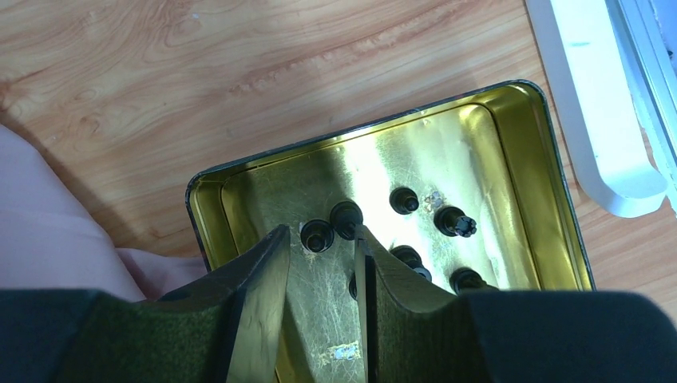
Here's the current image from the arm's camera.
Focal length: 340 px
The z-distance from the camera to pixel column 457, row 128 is 20.3 centimeters.
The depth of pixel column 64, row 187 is 19.1 centimeters.
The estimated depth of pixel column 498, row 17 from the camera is 20.5 centimeters.
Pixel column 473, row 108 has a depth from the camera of 20.3 centimeters.
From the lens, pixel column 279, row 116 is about 20.6 centimeters away.
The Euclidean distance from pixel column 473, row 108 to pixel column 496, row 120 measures 1.5 centimeters.
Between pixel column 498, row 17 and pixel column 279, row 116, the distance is 14.5 centimeters.
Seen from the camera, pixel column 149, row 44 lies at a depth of 20.4 centimeters.
